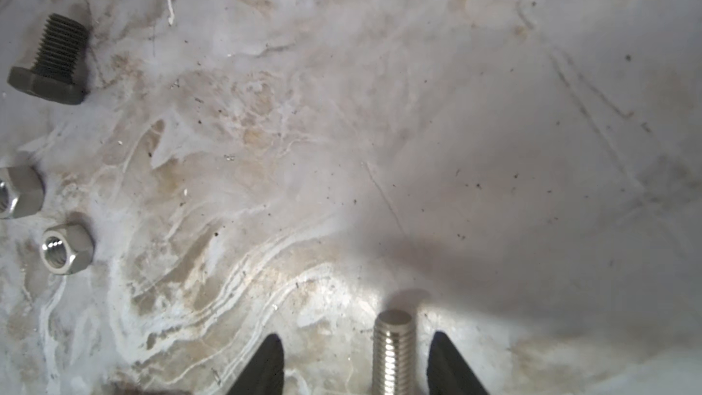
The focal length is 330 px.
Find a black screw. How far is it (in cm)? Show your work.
Location: (45, 81)
Edge pixels: (42, 98), (69, 18)
Apparent size = sqrt((69 - 42)^2 + (98 - 18)^2) = 84 px
True size ≈ 3.4 cm
Distance = focal length * true size / apparent size = 330 * 3.4 / 84 = 13.4 cm
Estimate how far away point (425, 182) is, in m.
0.120
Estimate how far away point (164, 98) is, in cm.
14.4
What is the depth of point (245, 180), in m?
0.138
